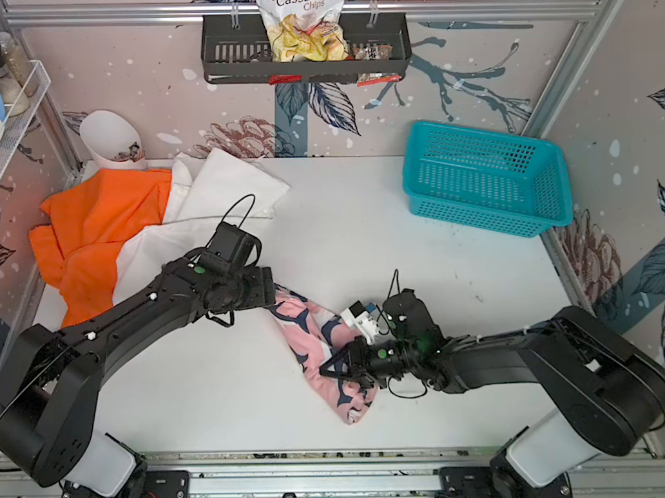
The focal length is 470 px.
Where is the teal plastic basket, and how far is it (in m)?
(511, 186), 1.174 m
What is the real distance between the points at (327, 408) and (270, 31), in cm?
70.6
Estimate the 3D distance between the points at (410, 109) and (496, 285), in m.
0.471
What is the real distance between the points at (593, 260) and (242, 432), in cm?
81.2
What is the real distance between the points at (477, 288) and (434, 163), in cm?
36.2
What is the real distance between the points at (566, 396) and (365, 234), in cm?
62.6
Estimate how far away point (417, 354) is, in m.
0.743
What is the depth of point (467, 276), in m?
1.001
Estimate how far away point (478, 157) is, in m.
1.189
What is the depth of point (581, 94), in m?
1.042
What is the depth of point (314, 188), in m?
1.166
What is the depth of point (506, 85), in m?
1.137
